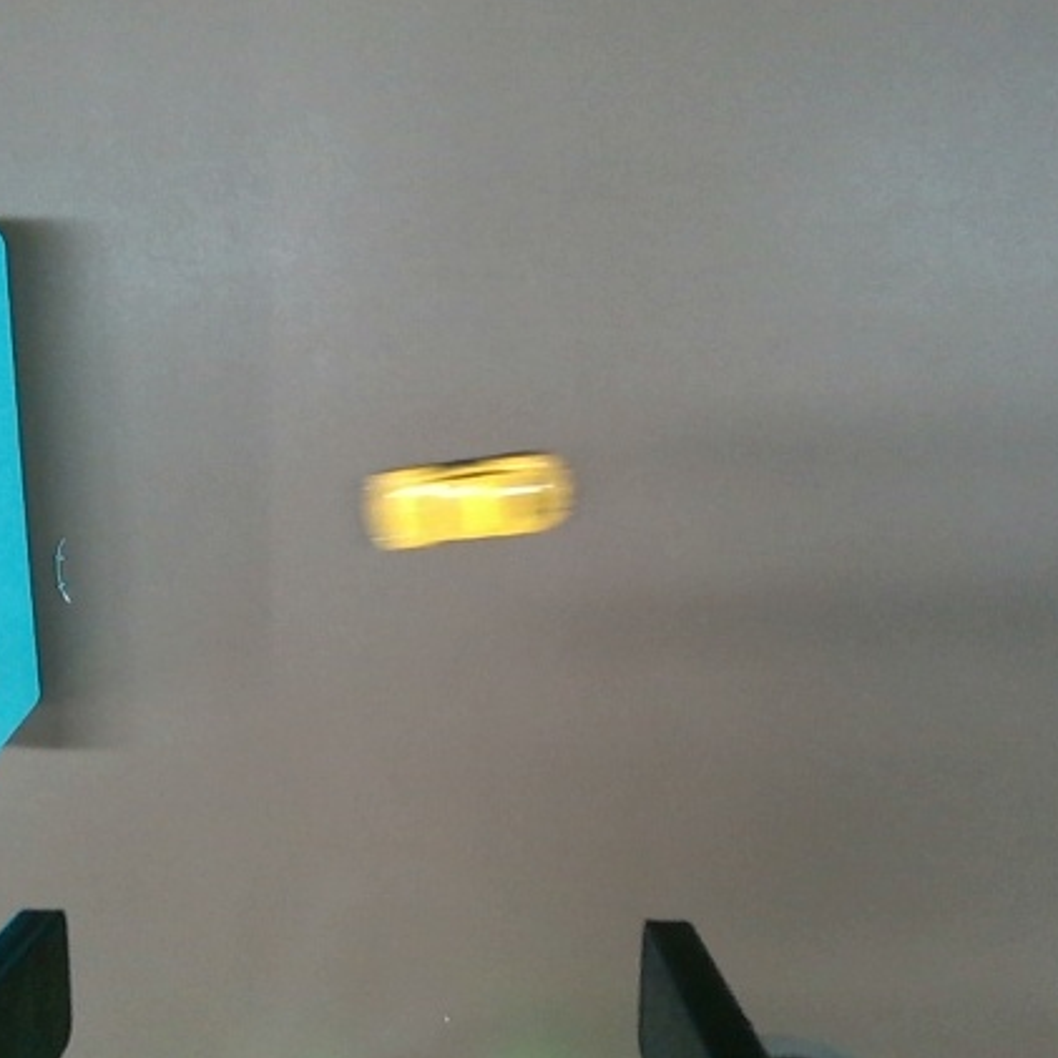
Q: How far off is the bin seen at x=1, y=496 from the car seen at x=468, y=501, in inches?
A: Close to 11 in.
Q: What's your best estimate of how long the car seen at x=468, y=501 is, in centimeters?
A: close to 13 cm
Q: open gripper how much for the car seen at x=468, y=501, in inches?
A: It measures about 2 in.
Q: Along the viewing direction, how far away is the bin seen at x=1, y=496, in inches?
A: Maybe 23 in.
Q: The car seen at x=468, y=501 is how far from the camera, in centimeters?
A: The depth is 60 cm.
